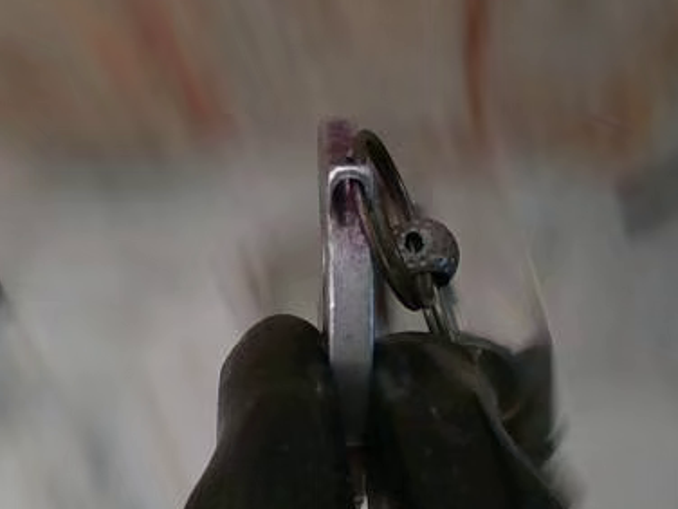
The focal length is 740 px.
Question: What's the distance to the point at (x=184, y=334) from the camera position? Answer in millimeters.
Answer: 817 millimeters

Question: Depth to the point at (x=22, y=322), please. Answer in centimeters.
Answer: 84.3 centimeters

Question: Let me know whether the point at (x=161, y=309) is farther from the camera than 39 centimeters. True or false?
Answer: True

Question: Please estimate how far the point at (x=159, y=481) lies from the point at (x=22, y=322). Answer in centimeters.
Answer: 27.0 centimeters

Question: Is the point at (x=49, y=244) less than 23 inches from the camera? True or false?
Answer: False

